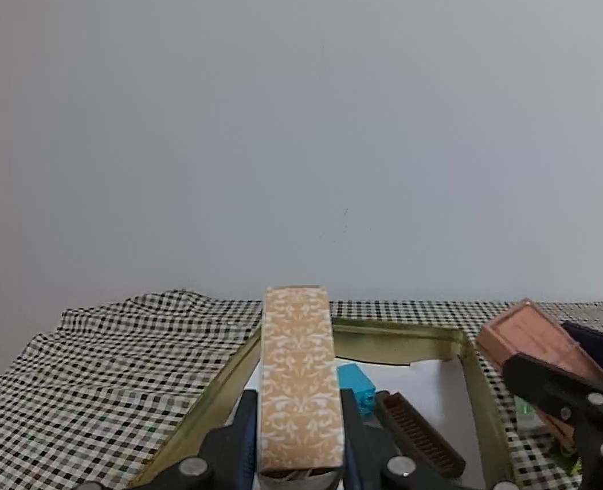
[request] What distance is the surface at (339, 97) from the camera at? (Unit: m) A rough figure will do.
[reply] 0.45 m
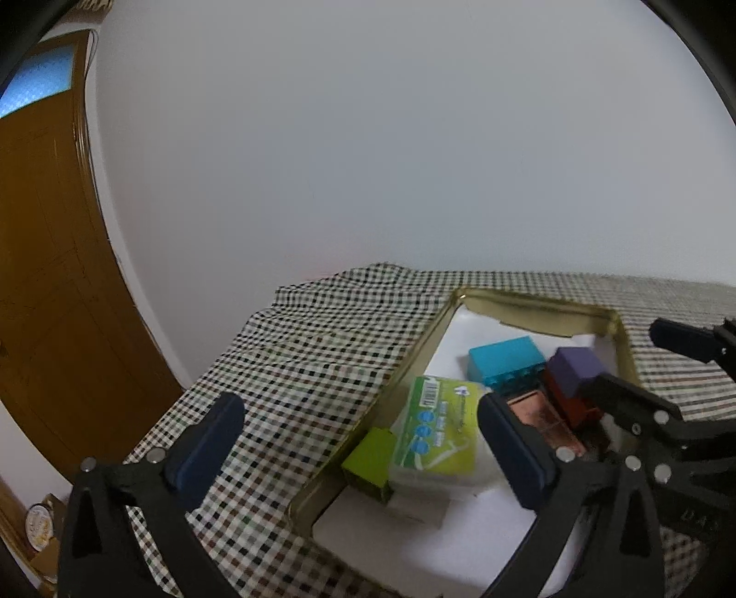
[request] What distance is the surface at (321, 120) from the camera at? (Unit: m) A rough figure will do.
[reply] 0.36 m
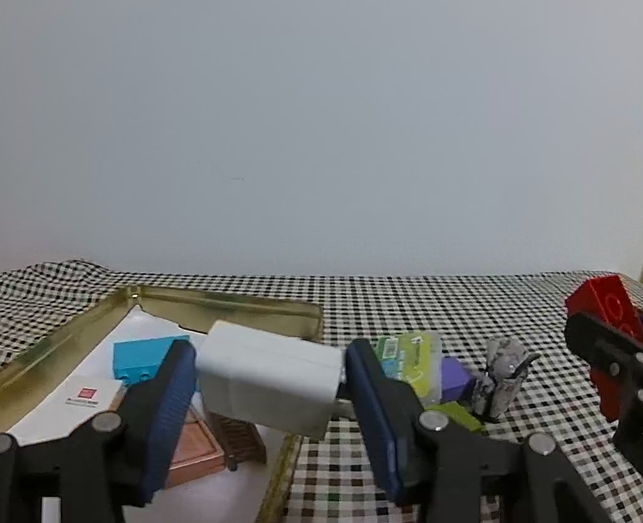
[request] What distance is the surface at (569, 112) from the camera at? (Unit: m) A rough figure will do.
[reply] 0.45 m
